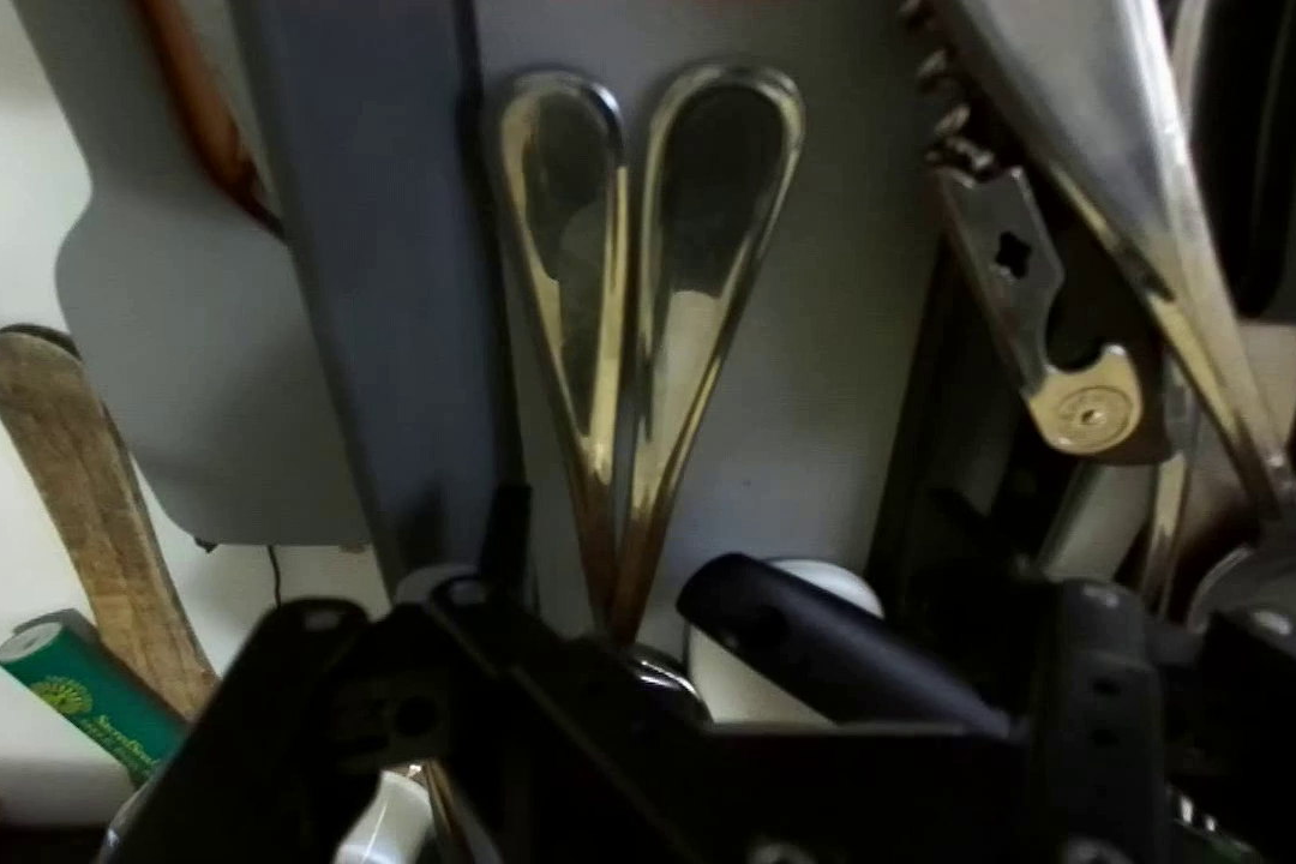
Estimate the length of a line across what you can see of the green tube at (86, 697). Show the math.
Physical span ≈ 2.1 cm
Endpoints: (68, 720), (118, 662)
Apparent span = √((118 - 68)² + (720 - 662)²) = 77 px
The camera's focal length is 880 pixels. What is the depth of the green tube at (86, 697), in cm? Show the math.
Depth = focal length · physical span / apparent span = 880 · 2.1 / 77 = 24.0 cm
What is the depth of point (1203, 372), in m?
0.14
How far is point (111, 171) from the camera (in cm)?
15.5
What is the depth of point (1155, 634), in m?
0.12
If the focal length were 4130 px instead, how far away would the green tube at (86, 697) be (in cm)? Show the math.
Depth = focal length · physical span / apparent span = 4130 · 2.1 / 77 = 112.6 cm
